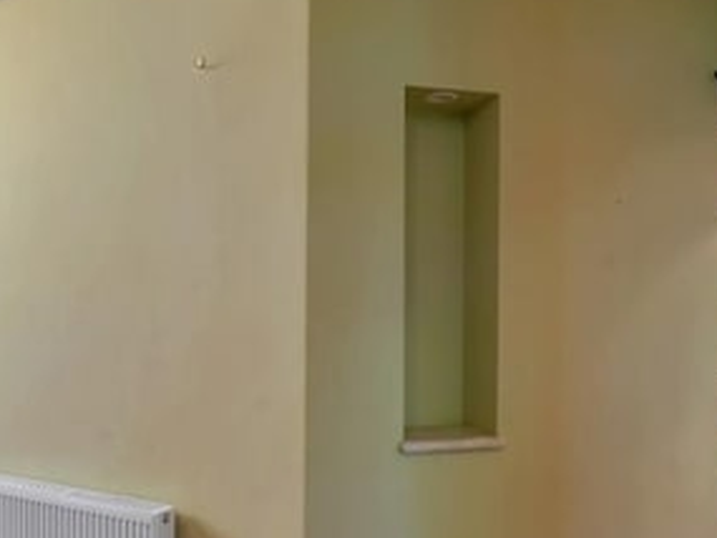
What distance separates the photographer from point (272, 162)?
97.3 inches

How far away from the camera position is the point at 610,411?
2786 millimetres

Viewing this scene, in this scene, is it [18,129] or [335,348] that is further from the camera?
[18,129]

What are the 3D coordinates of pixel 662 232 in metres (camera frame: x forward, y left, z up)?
(2.89, -1.24, 0.14)

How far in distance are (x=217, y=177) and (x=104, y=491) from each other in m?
1.39

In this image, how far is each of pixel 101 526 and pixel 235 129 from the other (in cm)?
164

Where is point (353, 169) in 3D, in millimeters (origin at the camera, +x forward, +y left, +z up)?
(2470, 29, 354)

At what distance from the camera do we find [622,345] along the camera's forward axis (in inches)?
111

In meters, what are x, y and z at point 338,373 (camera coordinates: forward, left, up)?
(2.42, 0.08, -0.38)

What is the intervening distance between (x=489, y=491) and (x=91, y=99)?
228cm

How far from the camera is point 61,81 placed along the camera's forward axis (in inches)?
115

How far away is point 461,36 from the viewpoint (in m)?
2.65

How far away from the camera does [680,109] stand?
2.94m

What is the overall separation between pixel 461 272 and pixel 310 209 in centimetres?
79

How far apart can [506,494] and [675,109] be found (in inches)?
67.7

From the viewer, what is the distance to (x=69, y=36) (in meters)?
2.90

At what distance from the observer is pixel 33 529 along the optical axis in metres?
2.71

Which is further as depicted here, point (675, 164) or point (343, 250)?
point (675, 164)

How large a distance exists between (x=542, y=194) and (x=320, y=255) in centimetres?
95

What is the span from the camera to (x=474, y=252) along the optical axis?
2.81 m
